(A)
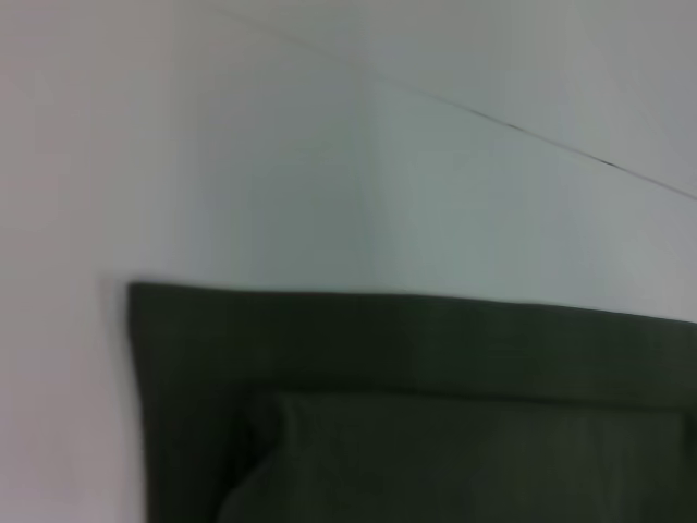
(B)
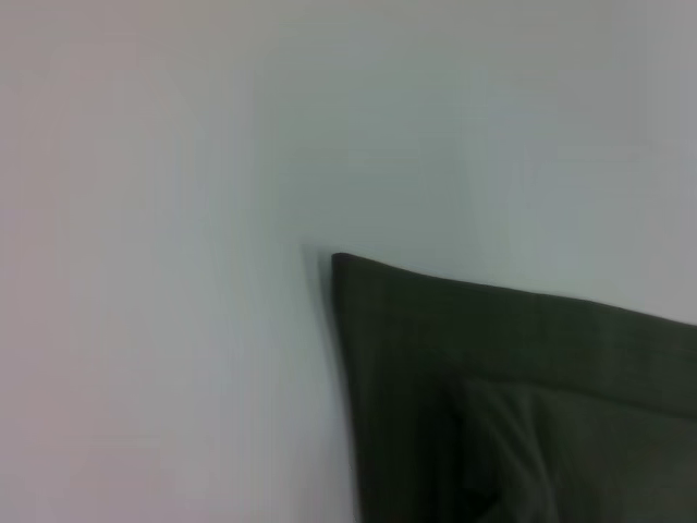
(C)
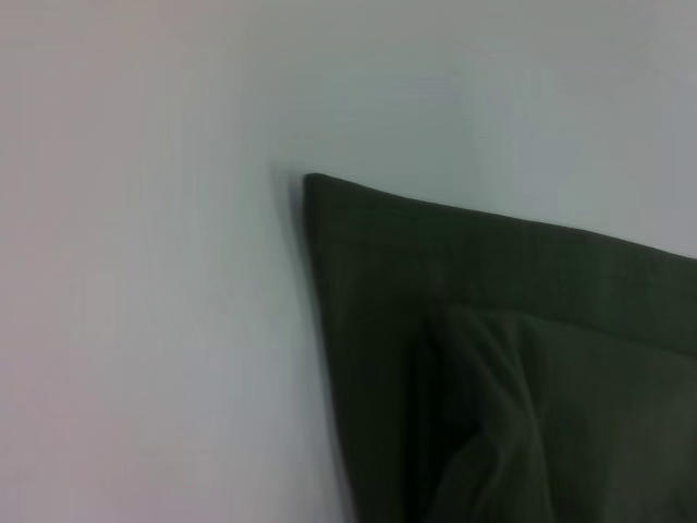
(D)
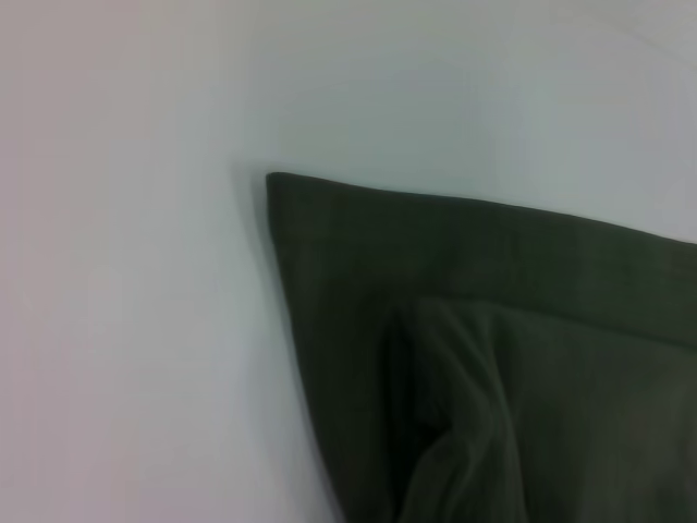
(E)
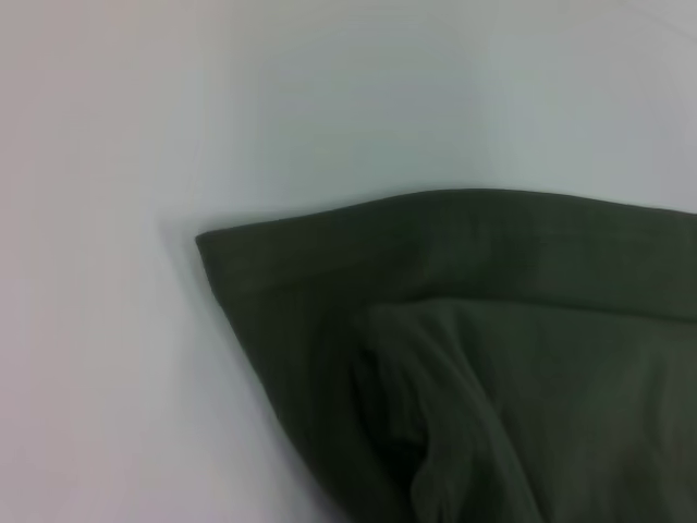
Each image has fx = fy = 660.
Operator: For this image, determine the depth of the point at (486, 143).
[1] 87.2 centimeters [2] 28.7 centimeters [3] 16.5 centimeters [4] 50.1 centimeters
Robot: 2
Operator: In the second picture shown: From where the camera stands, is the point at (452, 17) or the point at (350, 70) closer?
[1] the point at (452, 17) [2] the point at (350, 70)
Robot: 2
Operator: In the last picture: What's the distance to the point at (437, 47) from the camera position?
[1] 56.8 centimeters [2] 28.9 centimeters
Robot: 2
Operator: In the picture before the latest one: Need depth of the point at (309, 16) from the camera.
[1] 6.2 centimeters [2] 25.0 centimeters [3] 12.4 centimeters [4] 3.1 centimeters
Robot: 2
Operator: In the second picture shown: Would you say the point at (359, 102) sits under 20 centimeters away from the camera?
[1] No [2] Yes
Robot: 1
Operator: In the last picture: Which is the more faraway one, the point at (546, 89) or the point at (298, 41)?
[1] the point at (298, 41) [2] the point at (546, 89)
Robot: 2
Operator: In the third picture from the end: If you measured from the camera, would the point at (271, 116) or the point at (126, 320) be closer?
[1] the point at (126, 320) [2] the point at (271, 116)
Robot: 1
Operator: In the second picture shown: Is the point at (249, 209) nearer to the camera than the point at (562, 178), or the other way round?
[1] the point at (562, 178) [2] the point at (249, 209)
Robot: 2
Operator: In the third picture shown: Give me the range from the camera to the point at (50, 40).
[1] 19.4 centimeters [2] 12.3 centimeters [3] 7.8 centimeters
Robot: 1
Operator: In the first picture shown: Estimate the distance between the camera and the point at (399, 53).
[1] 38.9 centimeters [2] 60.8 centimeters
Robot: 1
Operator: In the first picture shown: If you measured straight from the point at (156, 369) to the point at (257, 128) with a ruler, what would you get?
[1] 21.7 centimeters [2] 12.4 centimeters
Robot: 2
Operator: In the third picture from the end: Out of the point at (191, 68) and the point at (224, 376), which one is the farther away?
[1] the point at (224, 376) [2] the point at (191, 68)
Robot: 2
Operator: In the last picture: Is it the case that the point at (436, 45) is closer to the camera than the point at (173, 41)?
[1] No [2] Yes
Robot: 1
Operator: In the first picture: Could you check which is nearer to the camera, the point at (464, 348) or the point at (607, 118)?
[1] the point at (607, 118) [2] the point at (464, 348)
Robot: 2
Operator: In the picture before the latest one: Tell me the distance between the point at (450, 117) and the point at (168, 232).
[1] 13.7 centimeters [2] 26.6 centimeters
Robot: 1
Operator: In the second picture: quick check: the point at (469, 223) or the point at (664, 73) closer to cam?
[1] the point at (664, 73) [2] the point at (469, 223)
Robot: 2
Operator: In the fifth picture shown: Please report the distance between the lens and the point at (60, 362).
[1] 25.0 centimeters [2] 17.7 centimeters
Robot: 2
